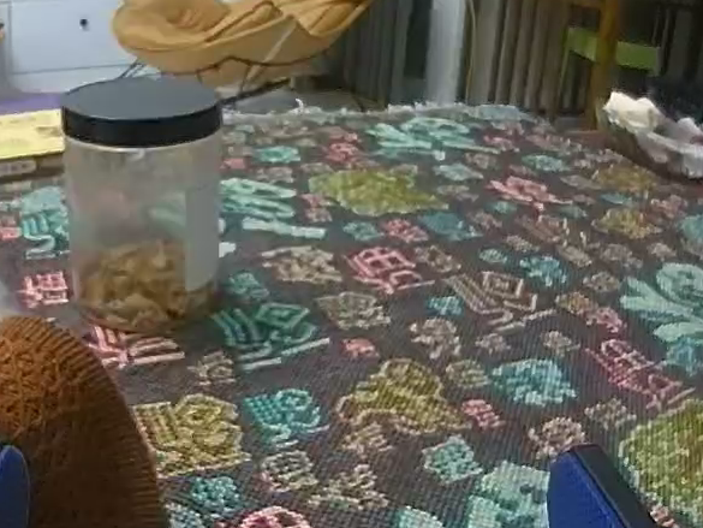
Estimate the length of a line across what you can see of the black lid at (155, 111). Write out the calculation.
Physical size ≈ 7.8 cm
Endpoints: (63, 116), (220, 108)
Size in pixels = √((220 - 63)² + (116 - 108)²) = 157 px
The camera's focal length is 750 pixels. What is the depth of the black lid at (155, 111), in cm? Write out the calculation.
Depth = focal length × physical size / size in pixels = 750 × 7.8 / 157 = 37.3 cm
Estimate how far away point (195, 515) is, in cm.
27.2
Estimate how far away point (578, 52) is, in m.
2.15
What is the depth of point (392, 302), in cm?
43.4
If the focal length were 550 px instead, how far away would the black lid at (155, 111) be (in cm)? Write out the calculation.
Depth = focal length × physical size / size in pixels = 550 × 7.8 / 157 = 27.3 cm
